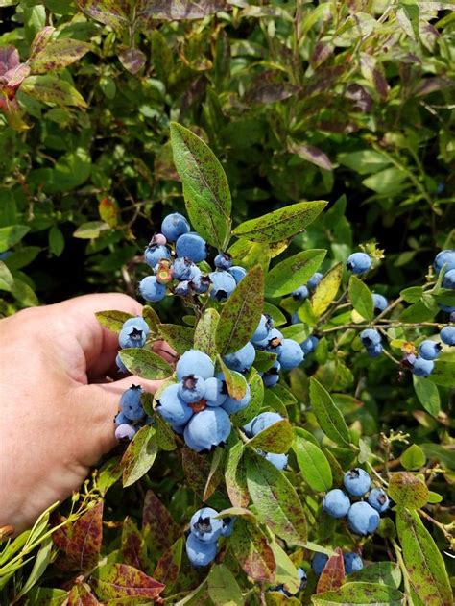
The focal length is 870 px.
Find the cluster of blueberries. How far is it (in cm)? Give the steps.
Location: (183, 265)
Opposite edges: (146, 248), (235, 285)
Size in pixels = sqrt((235 - 146)^2 + (285 - 248)^2) = 96 px
True size: about 2.9 cm
Depth = focal length * true size / size in pixels = 870 * 2.9 / 96 = 26.3 cm
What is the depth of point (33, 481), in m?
0.285
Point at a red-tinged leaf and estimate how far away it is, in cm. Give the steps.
Location: (81, 541)
Opposite edges: (65, 569), (101, 501)
Size in pixels = sqrt((101 - 65)^2 + (569 - 501)^2) = 77 px
True size: about 2.5 cm
Depth = focal length * true size / size in pixels = 870 * 2.5 / 77 = 28.2 cm
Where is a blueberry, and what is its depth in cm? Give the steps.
Location: (207, 429)
Opposite edges: (187, 444), (227, 415)
Size in pixels = sqrt((227 - 187)^2 + (444 - 415)^2) = 49 px
True size: about 1.3 cm
Depth = focal length * true size / size in pixels = 870 * 1.3 / 49 = 23.1 cm
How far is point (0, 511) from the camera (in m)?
0.279
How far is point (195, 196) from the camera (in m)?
0.255
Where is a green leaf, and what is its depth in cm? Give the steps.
Location: (203, 185)
Opposite edges: (176, 122), (223, 248)
Size in pixels = sqrt((223 - 176)^2 + (248 - 122)^2) = 134 px
True size: about 3.9 cm
Depth = focal length * true size / size in pixels = 870 * 3.9 / 134 = 25.3 cm
